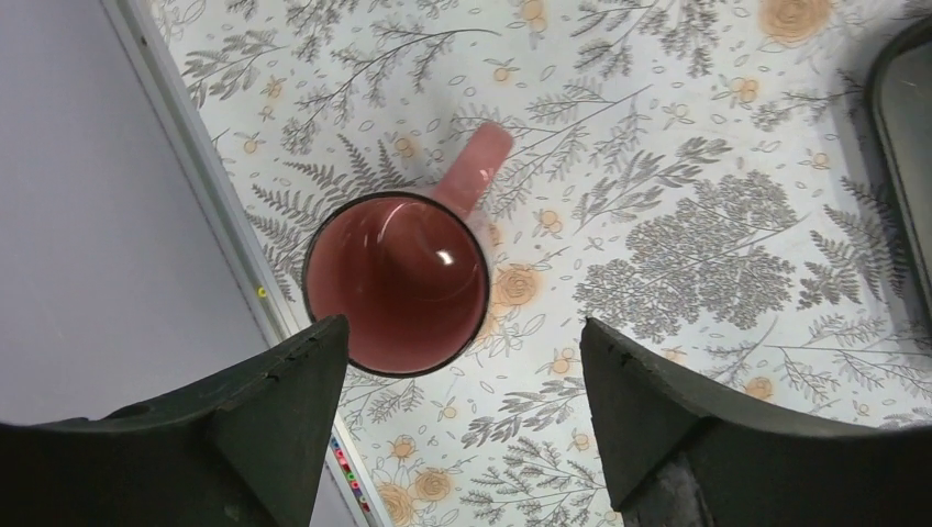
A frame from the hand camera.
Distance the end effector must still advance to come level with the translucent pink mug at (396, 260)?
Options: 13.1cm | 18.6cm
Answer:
13.1cm
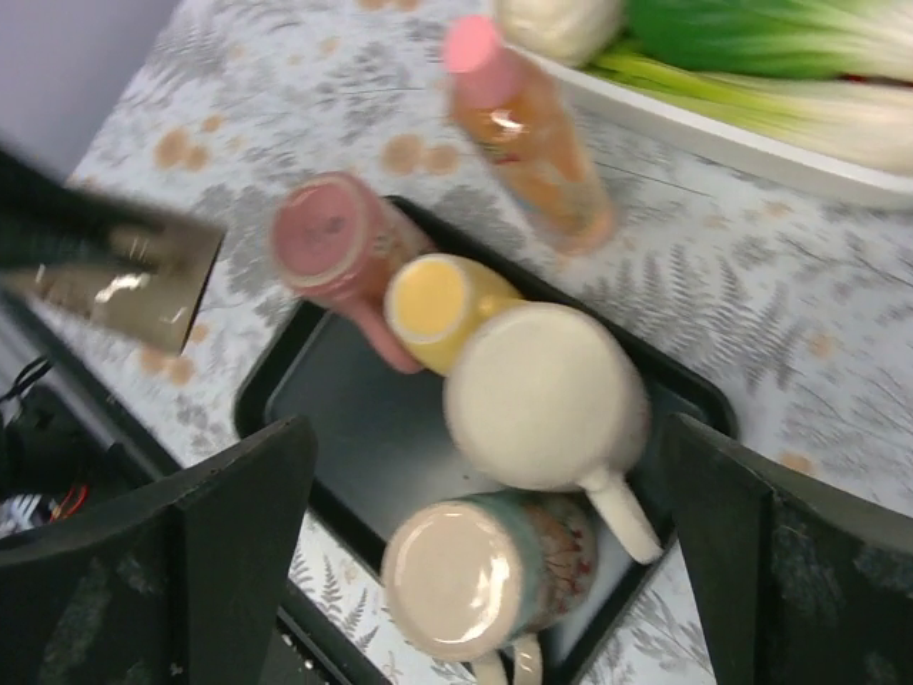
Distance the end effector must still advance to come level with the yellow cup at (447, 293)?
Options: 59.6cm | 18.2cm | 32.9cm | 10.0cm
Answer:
18.2cm
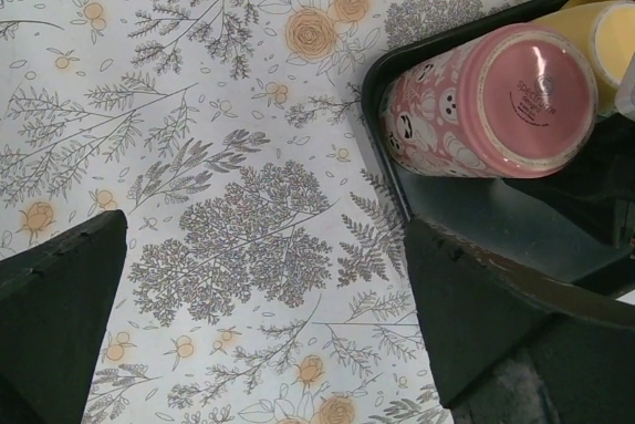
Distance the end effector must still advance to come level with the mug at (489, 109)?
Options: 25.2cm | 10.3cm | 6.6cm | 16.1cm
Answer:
10.3cm
